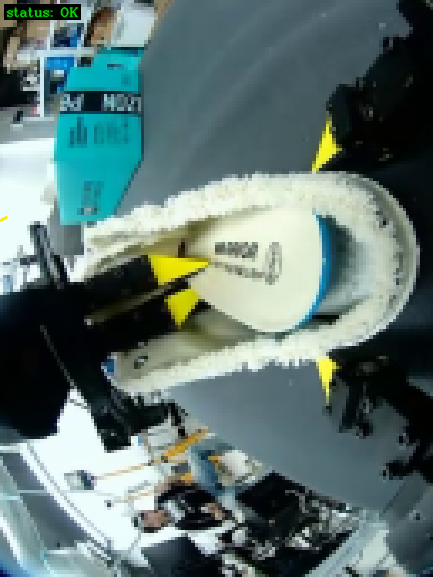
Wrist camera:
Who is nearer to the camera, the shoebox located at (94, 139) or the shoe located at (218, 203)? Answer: The shoe.
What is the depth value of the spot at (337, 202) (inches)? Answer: 2 in.
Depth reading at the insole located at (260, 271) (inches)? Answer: 4 in.
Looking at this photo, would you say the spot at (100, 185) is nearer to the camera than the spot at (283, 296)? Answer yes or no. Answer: No.
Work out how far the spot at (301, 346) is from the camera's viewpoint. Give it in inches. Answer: 3 in.
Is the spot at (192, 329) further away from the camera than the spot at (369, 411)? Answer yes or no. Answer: Yes.
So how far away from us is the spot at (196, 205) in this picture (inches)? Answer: 4 in.
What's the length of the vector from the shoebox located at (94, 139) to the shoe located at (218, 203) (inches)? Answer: 13 in.
